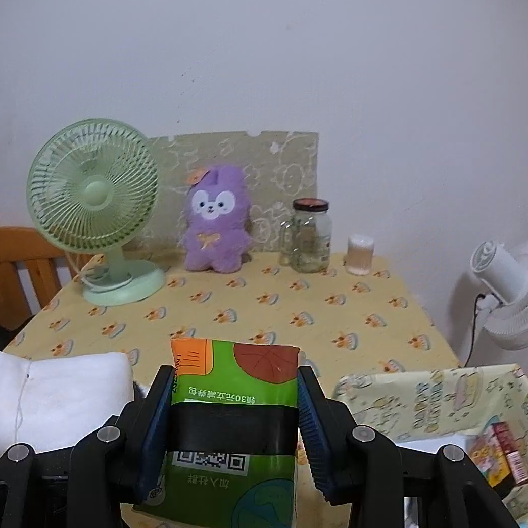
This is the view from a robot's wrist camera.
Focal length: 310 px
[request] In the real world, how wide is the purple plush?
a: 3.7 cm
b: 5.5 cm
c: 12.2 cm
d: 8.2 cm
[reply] c
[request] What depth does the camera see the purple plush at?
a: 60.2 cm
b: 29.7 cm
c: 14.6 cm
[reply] a
